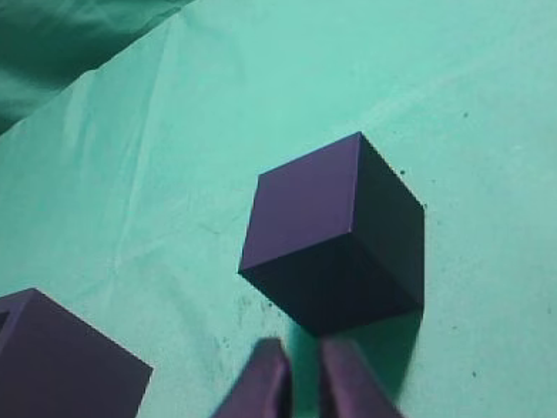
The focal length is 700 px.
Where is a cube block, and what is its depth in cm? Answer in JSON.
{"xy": [332, 234], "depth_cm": 25.4}
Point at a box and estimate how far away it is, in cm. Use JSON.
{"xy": [9, 404], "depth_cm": 29.2}
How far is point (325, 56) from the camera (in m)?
0.463
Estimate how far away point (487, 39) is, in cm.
36.4
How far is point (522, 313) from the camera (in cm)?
25.0
